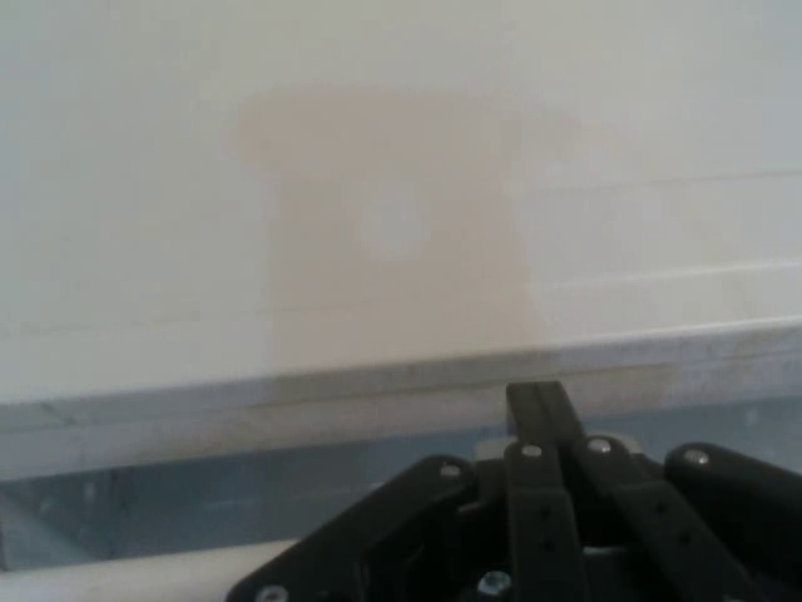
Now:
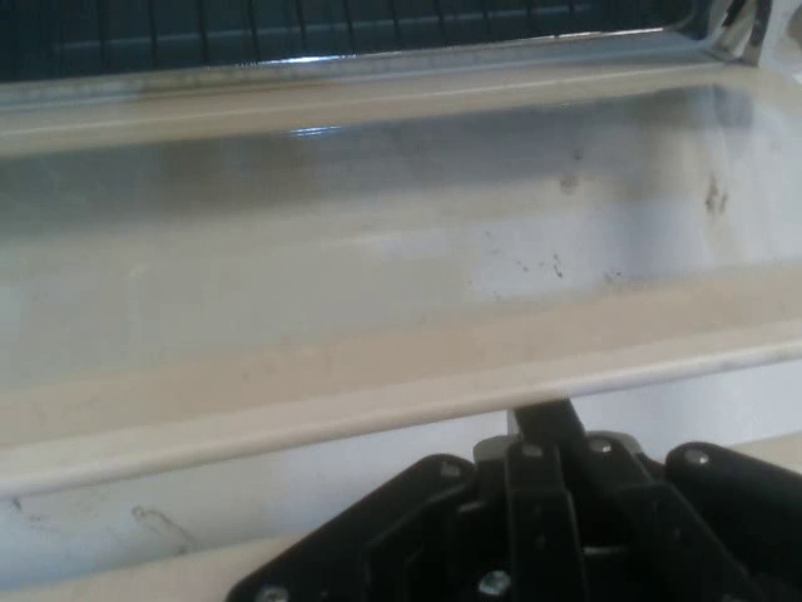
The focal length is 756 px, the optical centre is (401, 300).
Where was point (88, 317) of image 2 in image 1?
out of view
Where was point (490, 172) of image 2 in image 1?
out of view
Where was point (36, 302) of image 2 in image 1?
out of view
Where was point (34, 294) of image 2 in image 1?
out of view
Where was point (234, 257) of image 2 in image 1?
out of view
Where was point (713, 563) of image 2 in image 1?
on the gripper
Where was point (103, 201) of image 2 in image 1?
out of view
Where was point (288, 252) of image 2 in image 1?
out of view
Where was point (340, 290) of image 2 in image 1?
out of view
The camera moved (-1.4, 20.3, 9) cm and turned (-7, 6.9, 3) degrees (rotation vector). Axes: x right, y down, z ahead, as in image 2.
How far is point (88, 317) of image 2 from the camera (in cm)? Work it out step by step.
In image 1: out of view, so can't triangulate
Depth: about 32.5 cm
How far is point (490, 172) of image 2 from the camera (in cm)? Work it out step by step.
In image 1: out of view, so can't triangulate
Depth: about 38.2 cm
